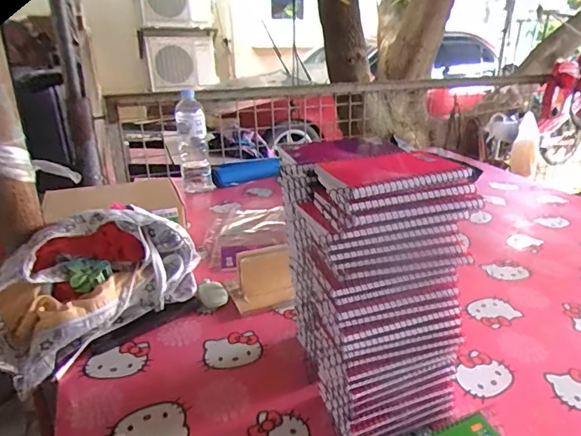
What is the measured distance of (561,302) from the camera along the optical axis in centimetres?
72.5

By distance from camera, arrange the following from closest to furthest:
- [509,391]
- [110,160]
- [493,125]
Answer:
[509,391] → [110,160] → [493,125]

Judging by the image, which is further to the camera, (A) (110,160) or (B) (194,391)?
(A) (110,160)

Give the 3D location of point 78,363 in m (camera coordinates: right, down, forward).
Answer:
(-0.278, 0.191, 0.633)

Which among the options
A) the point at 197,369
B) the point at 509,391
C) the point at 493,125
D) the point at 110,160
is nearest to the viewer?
the point at 509,391

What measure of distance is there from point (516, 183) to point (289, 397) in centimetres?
100.6

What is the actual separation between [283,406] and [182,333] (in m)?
0.215

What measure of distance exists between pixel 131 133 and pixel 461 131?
4.214 feet

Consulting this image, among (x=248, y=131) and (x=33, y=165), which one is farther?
(x=248, y=131)

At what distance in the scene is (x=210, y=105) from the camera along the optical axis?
1481 millimetres

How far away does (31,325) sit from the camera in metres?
0.664

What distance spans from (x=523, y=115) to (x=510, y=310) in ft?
4.387

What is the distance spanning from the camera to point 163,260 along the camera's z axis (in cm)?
76.3

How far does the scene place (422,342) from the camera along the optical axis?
465 mm

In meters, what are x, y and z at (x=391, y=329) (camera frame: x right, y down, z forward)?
(0.099, 0.109, 0.450)

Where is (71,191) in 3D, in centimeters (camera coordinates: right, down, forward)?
(-48.7, -5.9, 107.6)

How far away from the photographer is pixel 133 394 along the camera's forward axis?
59.1 centimetres

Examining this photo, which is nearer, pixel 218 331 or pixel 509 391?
pixel 509 391

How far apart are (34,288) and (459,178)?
58.2 centimetres

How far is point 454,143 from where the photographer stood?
5.698ft

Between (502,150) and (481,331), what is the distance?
4.256ft

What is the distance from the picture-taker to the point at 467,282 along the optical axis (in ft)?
2.555

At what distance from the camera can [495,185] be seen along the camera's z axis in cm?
124.6
